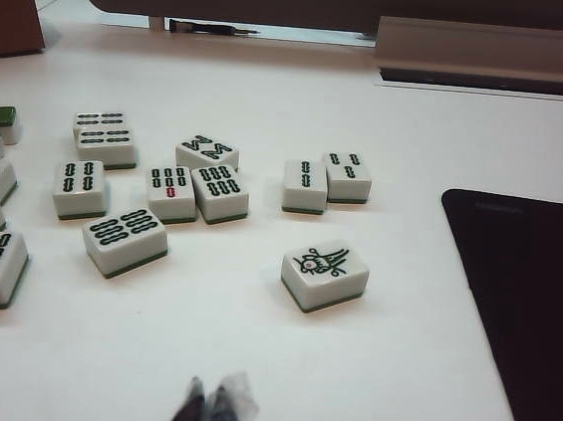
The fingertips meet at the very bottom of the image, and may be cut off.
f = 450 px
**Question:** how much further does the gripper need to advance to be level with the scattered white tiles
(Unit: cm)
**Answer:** 16.9 centimetres

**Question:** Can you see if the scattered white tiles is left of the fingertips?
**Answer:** yes

